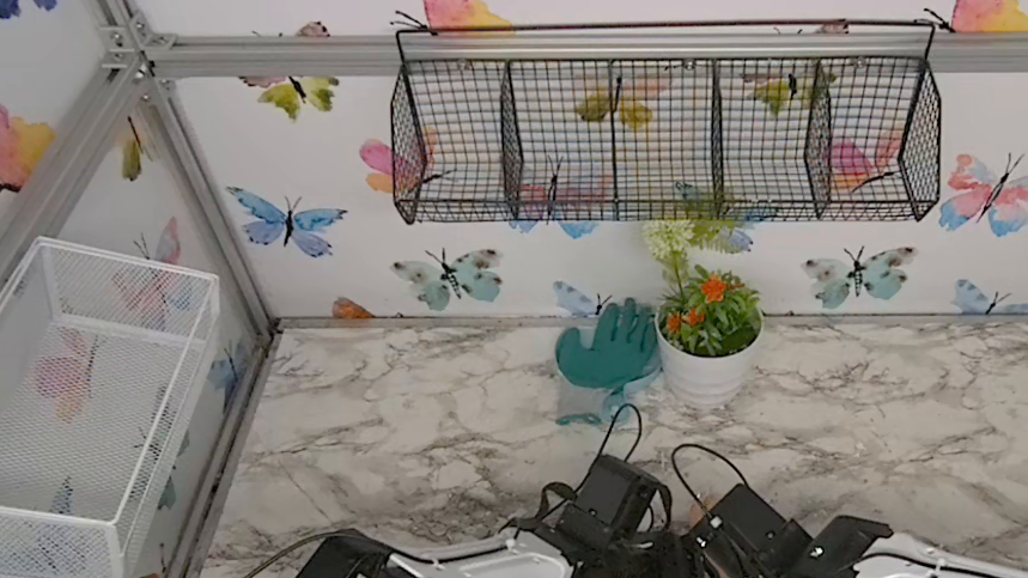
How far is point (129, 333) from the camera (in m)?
0.834
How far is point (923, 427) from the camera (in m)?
1.128
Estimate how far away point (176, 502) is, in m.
1.079
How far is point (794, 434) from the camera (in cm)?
111.7
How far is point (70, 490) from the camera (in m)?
0.891
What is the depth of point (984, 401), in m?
1.154
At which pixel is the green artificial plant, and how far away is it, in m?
(707, 311), 1.001 m
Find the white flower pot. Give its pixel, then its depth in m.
(697, 378), 1.090 m
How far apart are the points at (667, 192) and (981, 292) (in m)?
0.476
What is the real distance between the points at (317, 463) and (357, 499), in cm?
8.0
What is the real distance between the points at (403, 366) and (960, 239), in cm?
74.6
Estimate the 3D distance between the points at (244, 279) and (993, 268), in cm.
99.2
